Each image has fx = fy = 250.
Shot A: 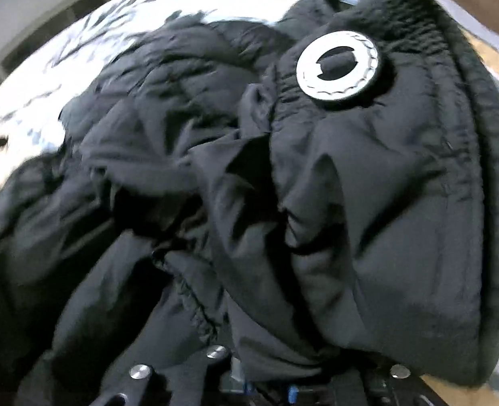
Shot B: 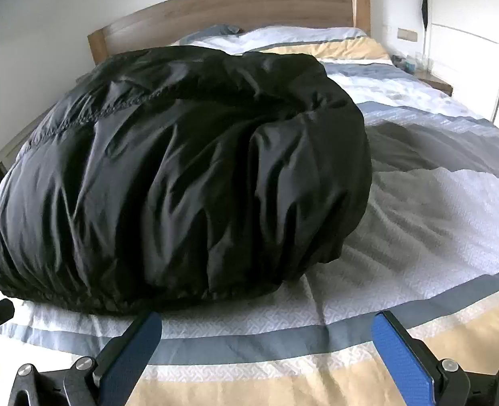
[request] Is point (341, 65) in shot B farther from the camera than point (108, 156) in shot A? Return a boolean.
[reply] True
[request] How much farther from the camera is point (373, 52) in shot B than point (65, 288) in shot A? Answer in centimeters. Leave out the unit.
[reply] 82.6
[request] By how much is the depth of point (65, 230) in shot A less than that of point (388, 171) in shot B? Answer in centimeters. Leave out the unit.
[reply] 14.8
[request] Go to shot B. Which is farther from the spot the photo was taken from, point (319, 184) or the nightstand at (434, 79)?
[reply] nightstand at (434, 79)
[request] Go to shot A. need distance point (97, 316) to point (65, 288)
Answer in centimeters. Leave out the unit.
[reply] 4.0
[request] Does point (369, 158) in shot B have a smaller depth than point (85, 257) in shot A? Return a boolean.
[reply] False
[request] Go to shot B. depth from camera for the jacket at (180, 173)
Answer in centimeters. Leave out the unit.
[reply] 14.3
